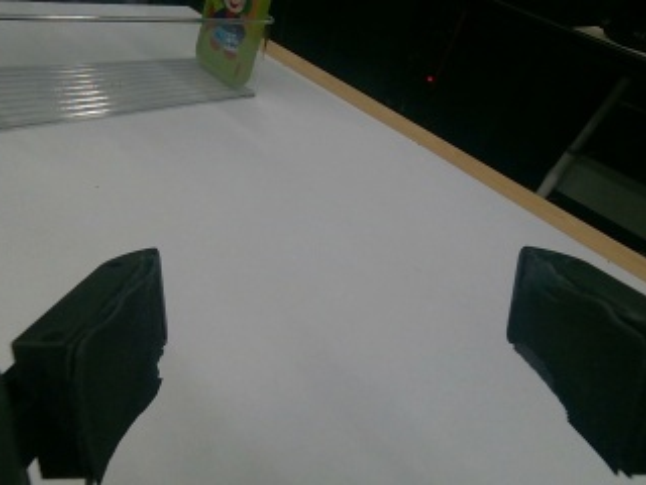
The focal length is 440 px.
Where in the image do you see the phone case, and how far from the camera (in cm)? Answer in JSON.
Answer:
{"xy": [233, 35], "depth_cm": 40.8}

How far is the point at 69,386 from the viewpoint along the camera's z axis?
0.059 meters

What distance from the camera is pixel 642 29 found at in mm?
1011

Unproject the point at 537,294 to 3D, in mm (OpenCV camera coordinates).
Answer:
(42, 10, 88)

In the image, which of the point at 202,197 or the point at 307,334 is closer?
the point at 307,334

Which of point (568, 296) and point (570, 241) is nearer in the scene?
point (568, 296)

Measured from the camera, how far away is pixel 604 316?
0.073 meters

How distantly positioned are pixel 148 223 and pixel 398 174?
22.5 centimetres

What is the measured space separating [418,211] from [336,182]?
0.230ft

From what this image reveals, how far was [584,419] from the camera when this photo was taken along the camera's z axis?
0.255 ft

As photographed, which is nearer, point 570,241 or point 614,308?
point 614,308

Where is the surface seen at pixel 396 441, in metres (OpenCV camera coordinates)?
(0.032, 0.088, 0.196)

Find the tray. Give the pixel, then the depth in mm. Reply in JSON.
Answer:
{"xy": [75, 91], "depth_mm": 333}

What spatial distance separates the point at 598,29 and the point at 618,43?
5.02 inches

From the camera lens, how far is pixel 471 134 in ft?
5.725

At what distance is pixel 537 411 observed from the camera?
235 millimetres

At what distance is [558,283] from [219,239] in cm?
20.8

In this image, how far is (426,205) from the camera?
0.368 metres

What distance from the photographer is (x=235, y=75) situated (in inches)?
16.54
